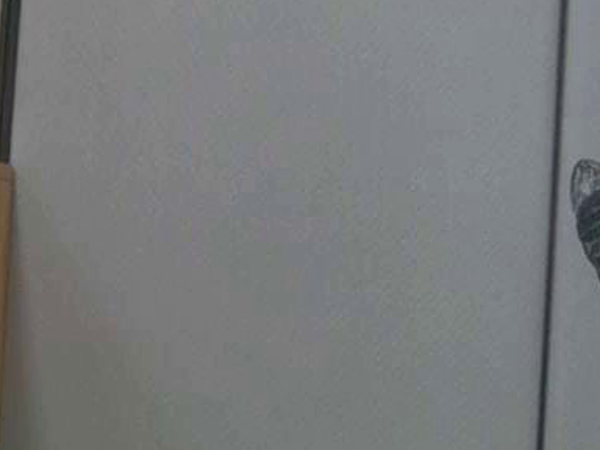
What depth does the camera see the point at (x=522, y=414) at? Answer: 76.2 cm
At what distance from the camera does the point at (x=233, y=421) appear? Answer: 75.3 cm
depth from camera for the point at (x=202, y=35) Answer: 74.7 cm
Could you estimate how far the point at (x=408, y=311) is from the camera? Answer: 75.7 cm
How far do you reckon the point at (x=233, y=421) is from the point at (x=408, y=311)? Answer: 18.8 cm
